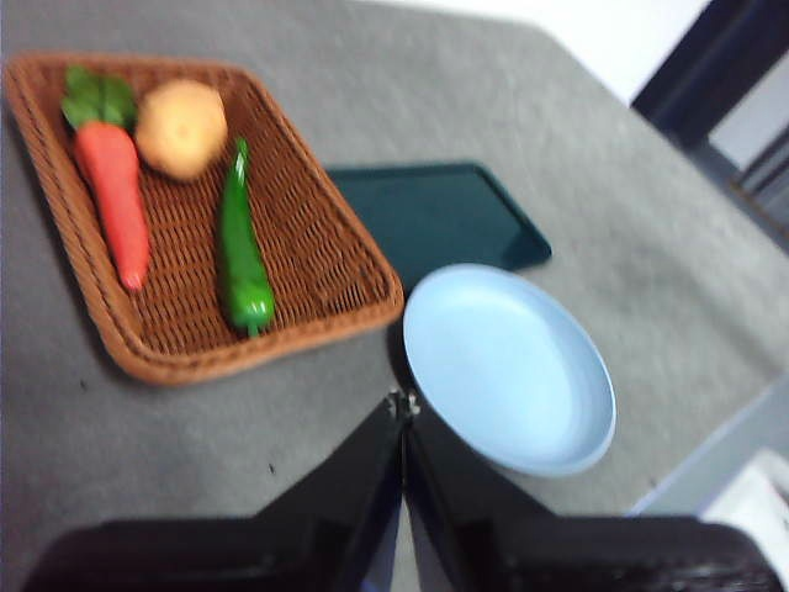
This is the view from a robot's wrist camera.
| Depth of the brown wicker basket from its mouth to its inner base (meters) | 0.05 m |
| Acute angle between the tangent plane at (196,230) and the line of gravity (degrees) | 87 degrees |
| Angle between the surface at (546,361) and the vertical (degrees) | 87 degrees |
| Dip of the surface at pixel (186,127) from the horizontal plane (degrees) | 27 degrees |
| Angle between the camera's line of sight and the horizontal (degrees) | 44 degrees |
